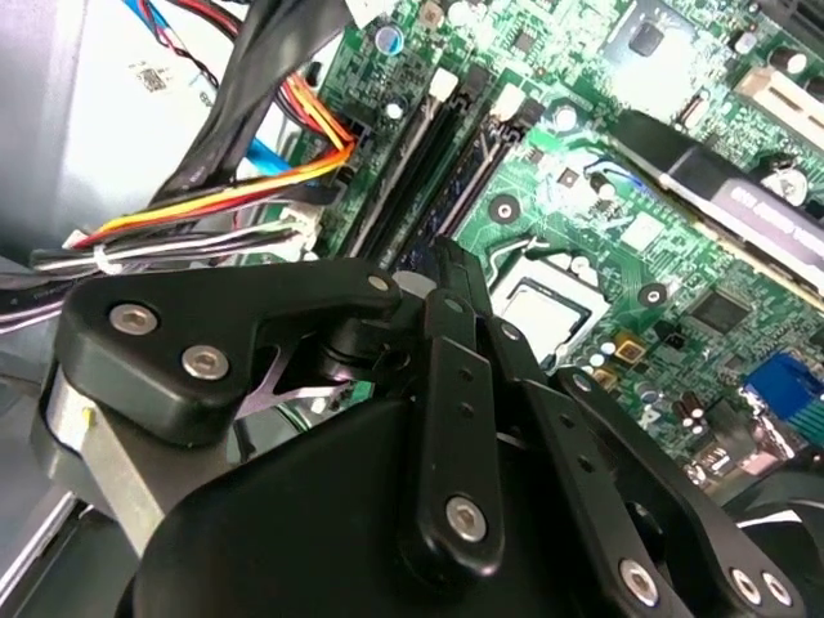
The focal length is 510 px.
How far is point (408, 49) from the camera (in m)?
0.168
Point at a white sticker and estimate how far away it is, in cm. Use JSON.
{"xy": [641, 232], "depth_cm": 19.9}
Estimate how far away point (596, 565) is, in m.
0.064
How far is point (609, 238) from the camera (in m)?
0.201
